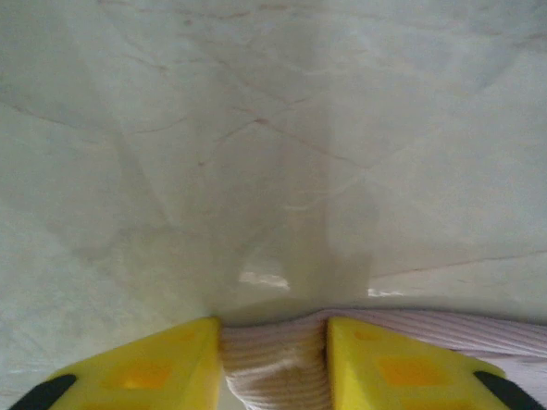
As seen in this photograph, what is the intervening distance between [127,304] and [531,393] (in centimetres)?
12.2

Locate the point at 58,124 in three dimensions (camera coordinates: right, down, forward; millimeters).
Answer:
(-40, -15, 66)

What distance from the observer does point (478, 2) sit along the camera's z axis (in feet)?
0.21

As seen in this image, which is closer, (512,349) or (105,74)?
(105,74)

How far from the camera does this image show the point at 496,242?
0.09 metres

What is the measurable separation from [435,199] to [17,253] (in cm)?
9.2

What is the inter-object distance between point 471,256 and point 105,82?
0.09 m

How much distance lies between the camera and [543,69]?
71 mm

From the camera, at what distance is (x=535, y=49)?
69 millimetres

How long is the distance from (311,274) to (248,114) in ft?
0.13

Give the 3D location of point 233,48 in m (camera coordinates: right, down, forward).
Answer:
(-0.007, -0.028, 0.064)

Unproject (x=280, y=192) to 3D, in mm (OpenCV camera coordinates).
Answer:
(2, -3, 77)

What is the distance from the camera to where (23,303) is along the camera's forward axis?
83 millimetres

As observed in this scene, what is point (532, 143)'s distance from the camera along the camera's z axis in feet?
0.26

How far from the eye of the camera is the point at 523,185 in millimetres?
83

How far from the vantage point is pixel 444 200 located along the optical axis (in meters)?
0.08

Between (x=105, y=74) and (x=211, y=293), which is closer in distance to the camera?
(x=105, y=74)

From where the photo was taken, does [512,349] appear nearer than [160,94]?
No

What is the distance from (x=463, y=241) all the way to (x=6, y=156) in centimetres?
10.0

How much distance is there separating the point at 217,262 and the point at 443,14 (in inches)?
2.64

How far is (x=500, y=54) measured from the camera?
6.9 cm
